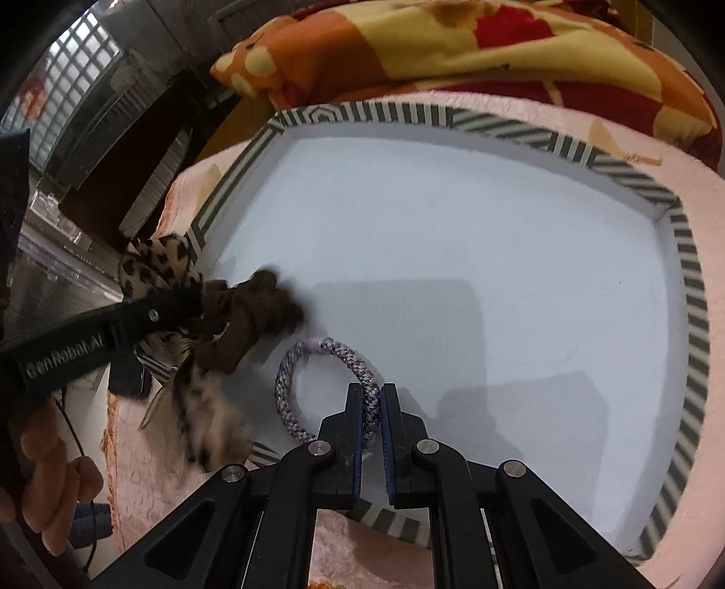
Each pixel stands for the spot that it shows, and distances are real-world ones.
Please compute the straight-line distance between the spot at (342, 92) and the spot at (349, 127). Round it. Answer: 6 cm.
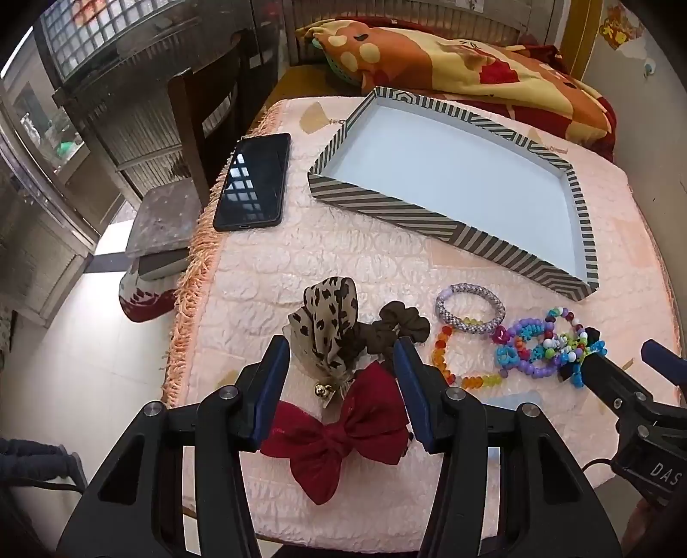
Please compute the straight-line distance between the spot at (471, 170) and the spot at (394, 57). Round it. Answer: 21 cm.
